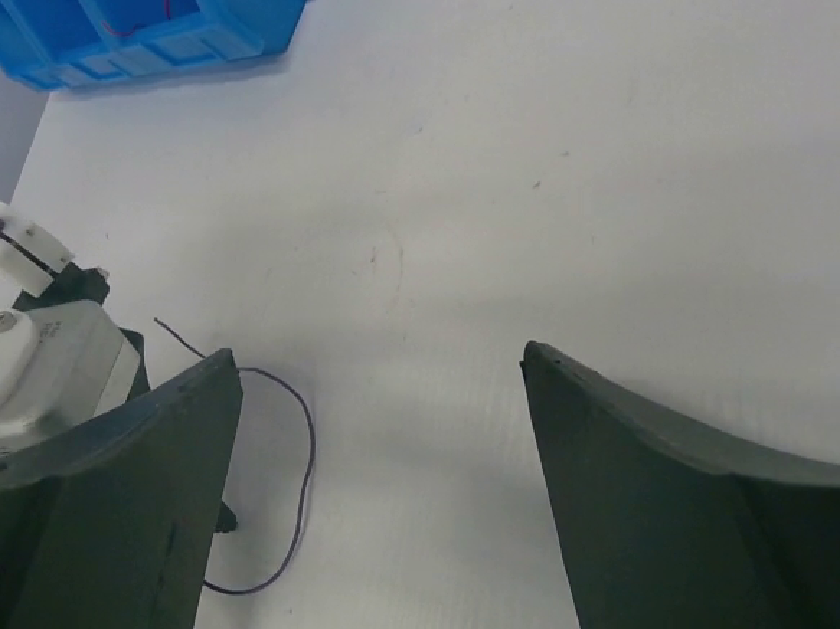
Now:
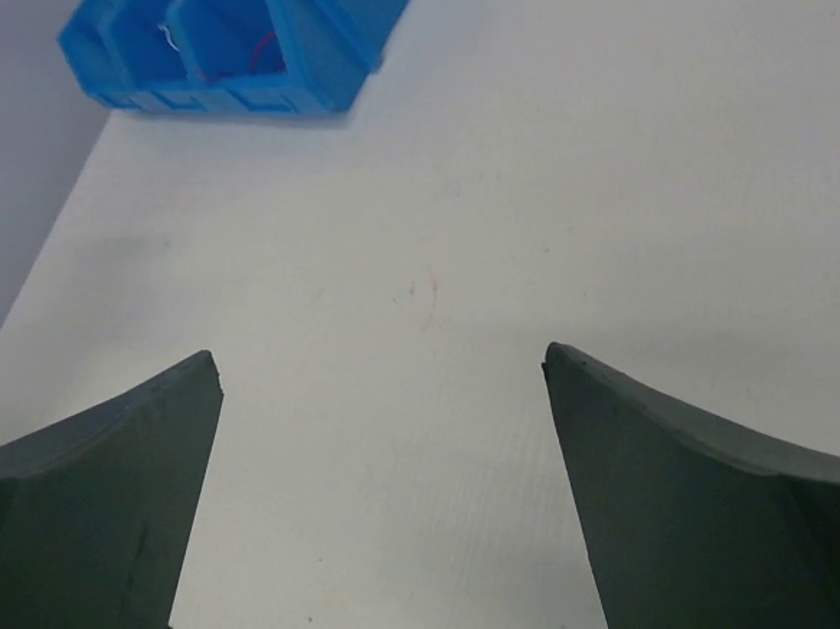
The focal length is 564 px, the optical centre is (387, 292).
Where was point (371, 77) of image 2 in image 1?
[309, 5]
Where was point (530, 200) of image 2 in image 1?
[510, 125]
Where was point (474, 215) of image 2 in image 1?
[441, 153]
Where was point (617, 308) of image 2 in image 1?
[637, 253]
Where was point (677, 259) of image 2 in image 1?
[716, 177]
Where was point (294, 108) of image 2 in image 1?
[221, 55]
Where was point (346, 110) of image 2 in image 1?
[284, 50]
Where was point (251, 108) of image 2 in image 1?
[175, 63]
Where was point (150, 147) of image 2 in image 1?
[84, 128]
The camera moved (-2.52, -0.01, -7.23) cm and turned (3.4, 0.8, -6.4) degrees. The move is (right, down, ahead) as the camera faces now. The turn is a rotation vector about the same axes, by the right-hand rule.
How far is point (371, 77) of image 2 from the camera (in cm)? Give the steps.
Same point in image 1: (309, 5)
Lens distortion: small
Without the rotation = (309, 5) rotated by (-3.4, -0.8, 6.4) degrees = (333, 38)
Parallax in y = 38 - 77 = -39 px
Pixels from centre = 38 - 292 = -254 px
Depth = (focal length * move down - pixels from centre * move ahead) / parallax = (564 * (-0.01) - (-254) * (-7.23)) / (-39) = (-5.64 - 1836.42) / (-39) = -1842.06 / (-39) = 47.2 cm
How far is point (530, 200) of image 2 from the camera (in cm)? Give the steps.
Same point in image 1: (510, 125)
Lens distortion: small
Without the rotation = (510, 125) rotated by (-3.4, -0.8, 6.4) degrees = (516, 175)
Parallax in y = 175 - 200 = -25 px
Pixels from centre = 175 - 292 = -117 px
Depth = (focal length * move down - pixels from centre * move ahead) / parallax = (564 * (-0.01) - (-117) * (-7.23)) / (-25) = (-5.64 - 845.91) / (-25) = -851.55 / (-25) = 34.1 cm
